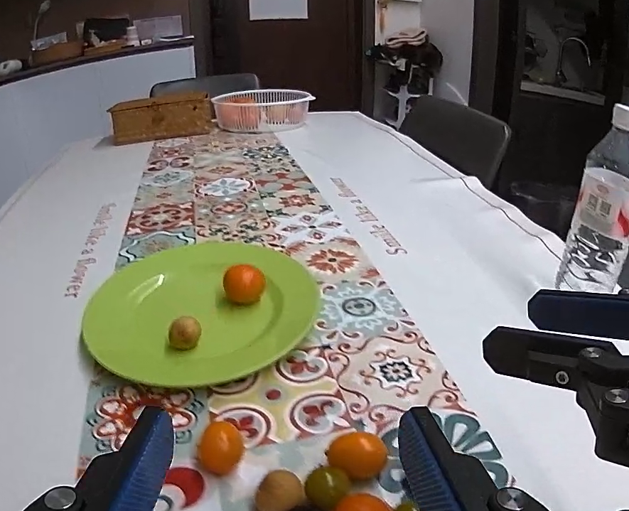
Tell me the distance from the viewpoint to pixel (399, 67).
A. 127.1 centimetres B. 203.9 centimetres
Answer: B
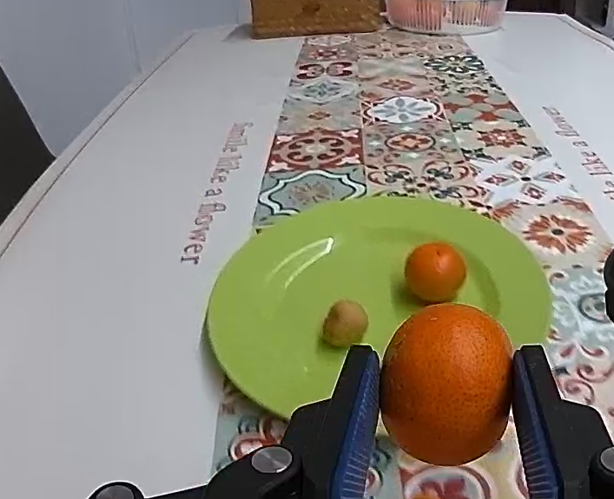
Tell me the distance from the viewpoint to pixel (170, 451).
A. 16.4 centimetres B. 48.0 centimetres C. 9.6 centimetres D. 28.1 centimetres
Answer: D
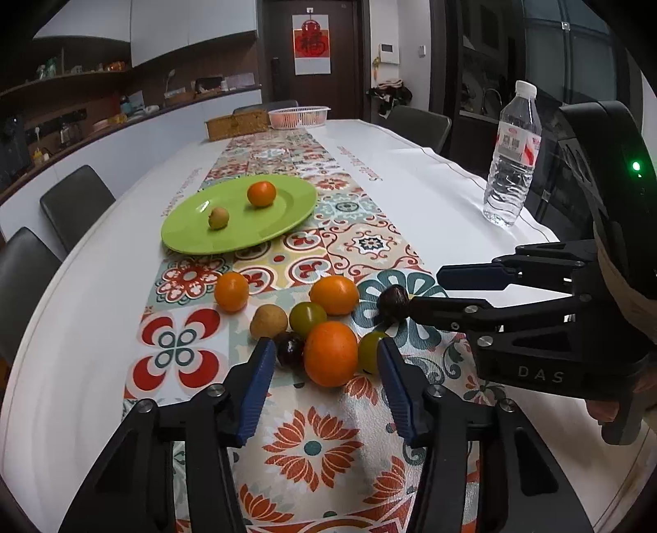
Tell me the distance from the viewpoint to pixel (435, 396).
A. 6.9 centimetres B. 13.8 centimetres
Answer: A
